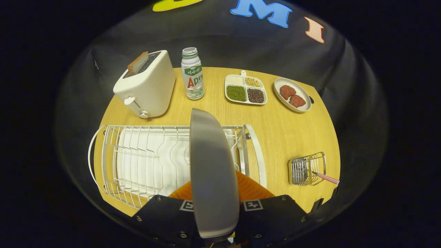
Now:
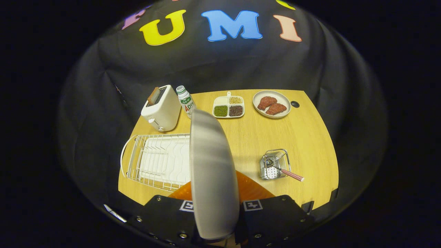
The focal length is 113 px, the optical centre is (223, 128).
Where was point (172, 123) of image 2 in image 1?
[162, 105]
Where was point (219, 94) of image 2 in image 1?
[230, 71]
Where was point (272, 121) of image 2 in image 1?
[294, 115]
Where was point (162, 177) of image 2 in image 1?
[155, 194]
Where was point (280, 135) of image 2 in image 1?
[303, 133]
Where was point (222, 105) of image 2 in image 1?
[238, 85]
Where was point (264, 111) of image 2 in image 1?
[287, 101]
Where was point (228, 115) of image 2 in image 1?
[247, 100]
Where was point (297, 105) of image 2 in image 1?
[312, 101]
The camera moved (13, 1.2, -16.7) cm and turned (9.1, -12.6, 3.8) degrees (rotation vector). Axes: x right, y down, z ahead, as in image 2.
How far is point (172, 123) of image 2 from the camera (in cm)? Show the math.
Same point in image 1: (162, 105)
Lens distortion: too large to triangulate
Estimated depth ≈ 49.3 cm
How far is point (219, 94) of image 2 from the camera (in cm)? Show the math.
Same point in image 1: (230, 71)
Lens distortion: too large to triangulate
Estimated depth ≈ 64.4 cm
